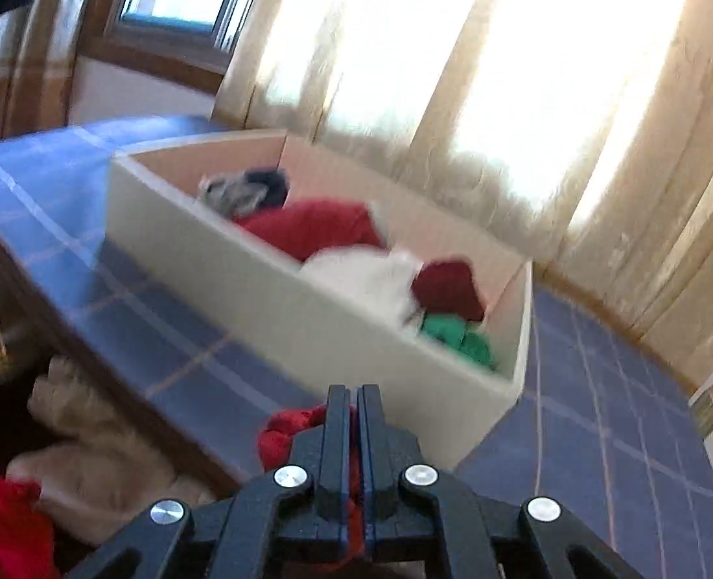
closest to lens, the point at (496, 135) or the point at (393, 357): point at (393, 357)
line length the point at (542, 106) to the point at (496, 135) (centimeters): 9
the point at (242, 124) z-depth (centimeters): 78
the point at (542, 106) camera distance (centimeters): 53
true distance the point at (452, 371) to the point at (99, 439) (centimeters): 28
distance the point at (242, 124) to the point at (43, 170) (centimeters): 48
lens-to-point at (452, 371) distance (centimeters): 22
